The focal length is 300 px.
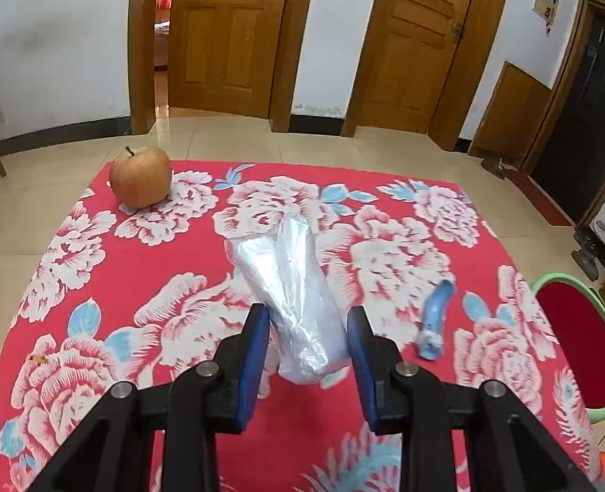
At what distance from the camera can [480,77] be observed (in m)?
1.602

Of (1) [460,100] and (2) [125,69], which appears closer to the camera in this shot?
(2) [125,69]

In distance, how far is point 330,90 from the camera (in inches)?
62.88

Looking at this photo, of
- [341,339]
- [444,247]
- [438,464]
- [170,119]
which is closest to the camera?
[438,464]

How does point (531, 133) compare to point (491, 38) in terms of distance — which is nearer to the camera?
point (491, 38)

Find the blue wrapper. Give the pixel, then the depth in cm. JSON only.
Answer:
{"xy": [434, 319], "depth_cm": 22.6}

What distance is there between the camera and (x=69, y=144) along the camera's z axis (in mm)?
1366

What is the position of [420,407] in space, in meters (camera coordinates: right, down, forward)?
(0.028, 0.040, 0.060)

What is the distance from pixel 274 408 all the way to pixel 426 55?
2.321 m

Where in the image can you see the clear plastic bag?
(291, 285)

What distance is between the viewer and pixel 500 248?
1.105 feet

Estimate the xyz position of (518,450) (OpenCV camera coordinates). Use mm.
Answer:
(53, 51, 45)

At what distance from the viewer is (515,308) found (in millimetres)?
263

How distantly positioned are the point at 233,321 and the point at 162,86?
257.2 centimetres

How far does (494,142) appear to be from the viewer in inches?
80.15

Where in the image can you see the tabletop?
[158, 446]

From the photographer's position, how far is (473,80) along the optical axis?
1632 millimetres

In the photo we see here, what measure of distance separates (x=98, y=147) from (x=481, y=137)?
108.90 inches

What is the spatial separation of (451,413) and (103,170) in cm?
44.3

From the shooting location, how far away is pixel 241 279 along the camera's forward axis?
0.245 m
